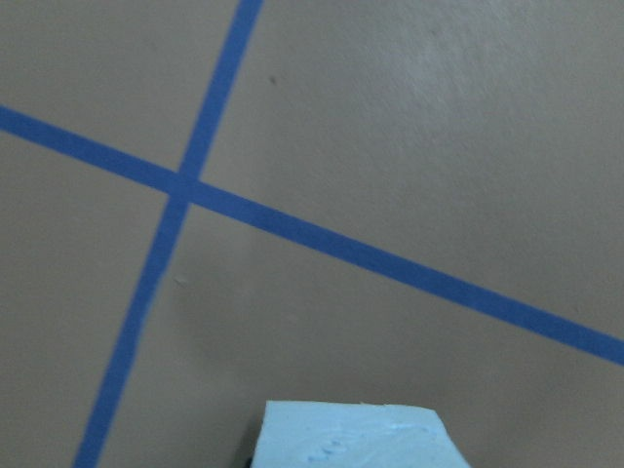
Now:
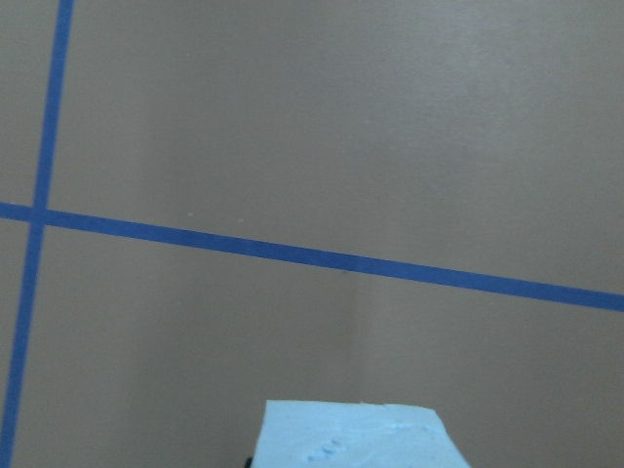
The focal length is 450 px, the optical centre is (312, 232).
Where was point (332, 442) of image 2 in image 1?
moved
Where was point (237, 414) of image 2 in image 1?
out of view
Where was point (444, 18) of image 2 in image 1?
out of view
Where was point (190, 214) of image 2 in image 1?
out of view
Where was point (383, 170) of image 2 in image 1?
out of view
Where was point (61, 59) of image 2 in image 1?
out of view
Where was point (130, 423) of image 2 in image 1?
out of view
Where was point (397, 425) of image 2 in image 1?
moved
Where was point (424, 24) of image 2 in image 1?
out of view
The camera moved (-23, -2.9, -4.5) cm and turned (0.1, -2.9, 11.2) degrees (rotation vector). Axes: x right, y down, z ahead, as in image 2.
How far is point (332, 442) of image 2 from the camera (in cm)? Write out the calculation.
Match in image 1: it moved, so can't triangulate
Depth ≈ 14.3 cm
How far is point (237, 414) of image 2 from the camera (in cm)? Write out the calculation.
Match in image 1: out of view, so can't triangulate
Depth ≈ 28.1 cm
